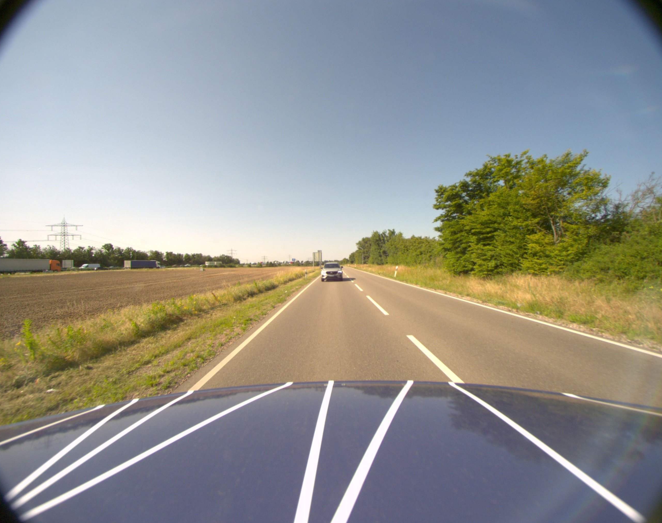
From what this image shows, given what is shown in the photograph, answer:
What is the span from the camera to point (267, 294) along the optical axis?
13919mm

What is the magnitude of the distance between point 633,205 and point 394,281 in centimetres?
1226

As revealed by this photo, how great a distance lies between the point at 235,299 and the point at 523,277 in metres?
13.5

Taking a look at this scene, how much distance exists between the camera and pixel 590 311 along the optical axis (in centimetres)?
607

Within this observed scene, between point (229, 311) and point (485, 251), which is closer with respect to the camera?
point (229, 311)

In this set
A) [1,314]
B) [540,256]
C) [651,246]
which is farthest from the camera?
[1,314]

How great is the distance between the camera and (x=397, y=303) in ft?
30.4

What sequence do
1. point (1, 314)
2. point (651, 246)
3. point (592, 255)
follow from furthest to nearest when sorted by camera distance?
1. point (1, 314)
2. point (592, 255)
3. point (651, 246)

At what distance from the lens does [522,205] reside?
10.8 metres

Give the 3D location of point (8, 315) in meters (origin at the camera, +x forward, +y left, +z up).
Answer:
(11.39, 15.67, -2.61)

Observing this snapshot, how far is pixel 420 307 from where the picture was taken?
8325mm

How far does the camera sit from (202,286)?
2665 cm

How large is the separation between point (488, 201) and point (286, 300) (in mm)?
11884

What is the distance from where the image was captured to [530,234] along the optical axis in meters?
10.7

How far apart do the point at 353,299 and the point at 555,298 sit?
7.16 meters

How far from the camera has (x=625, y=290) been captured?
6.76m

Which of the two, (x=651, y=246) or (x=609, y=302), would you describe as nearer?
(x=609, y=302)

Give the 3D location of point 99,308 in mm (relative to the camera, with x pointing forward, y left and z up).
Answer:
(12791, 12633, -2566)

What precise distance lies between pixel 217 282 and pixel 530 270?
3158cm

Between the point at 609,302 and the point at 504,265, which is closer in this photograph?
the point at 609,302

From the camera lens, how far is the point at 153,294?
1963 cm

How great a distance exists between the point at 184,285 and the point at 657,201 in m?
35.6

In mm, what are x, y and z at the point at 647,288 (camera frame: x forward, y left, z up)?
(6632, -9011, -768)
